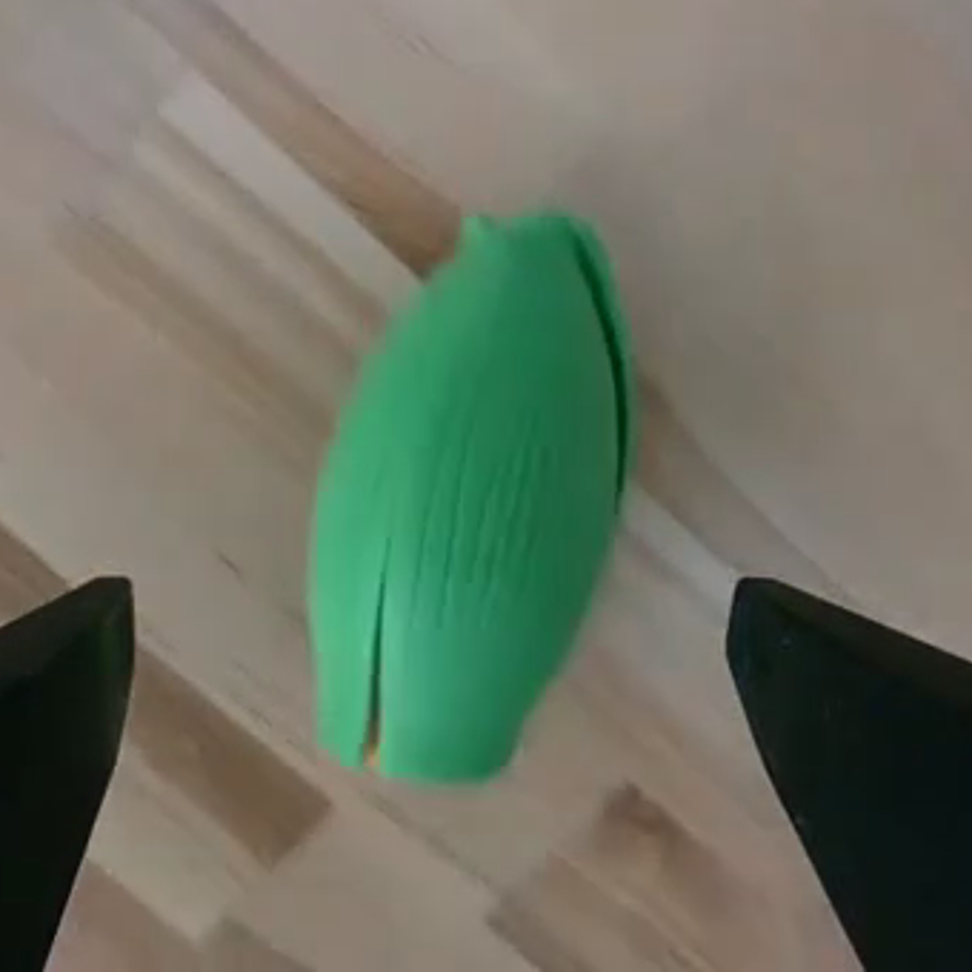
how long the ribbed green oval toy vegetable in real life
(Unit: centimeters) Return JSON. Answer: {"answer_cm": 9.4}
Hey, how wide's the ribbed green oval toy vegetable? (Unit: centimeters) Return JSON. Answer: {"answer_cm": 5.1}
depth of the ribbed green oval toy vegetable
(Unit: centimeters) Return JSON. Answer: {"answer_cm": 14.6}
